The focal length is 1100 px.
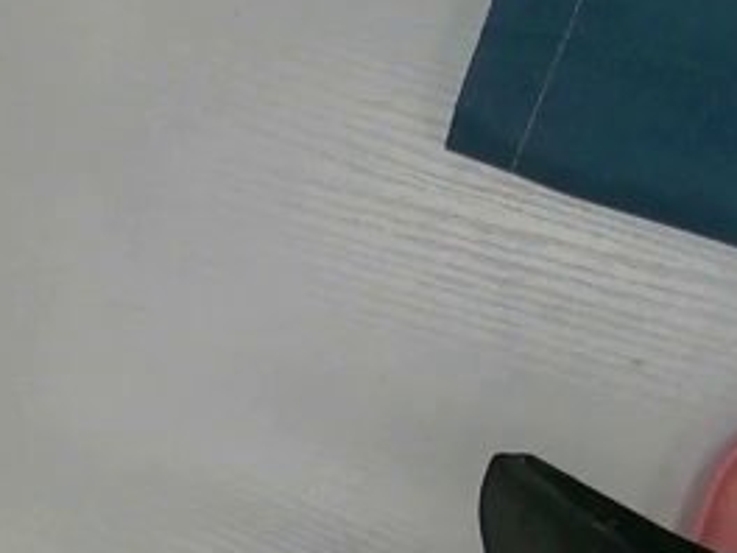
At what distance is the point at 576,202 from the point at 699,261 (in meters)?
0.039

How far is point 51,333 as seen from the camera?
36.5 cm

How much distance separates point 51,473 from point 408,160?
6.26 inches

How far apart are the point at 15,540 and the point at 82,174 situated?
129mm

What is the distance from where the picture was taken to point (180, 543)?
1.158 ft

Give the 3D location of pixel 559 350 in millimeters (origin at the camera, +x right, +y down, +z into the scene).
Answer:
(56, 23, 339)

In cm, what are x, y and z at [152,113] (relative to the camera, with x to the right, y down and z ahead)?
(-7.3, -5.5, 36.4)

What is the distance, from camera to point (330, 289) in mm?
351

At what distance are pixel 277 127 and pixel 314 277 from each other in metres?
0.050

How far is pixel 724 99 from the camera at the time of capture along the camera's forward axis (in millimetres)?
333

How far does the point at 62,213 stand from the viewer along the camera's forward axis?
0.367 m

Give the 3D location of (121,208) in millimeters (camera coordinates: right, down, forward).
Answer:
(-84, -23, 364)

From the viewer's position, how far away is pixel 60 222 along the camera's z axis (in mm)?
367

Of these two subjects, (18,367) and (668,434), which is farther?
(18,367)

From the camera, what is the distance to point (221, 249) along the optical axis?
1.172 ft

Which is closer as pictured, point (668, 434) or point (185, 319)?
point (668, 434)

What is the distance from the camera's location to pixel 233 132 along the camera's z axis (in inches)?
14.14

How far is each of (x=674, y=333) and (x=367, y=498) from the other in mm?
104

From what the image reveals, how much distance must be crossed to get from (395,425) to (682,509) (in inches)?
3.41

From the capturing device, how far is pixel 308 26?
357mm

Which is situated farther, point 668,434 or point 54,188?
point 54,188
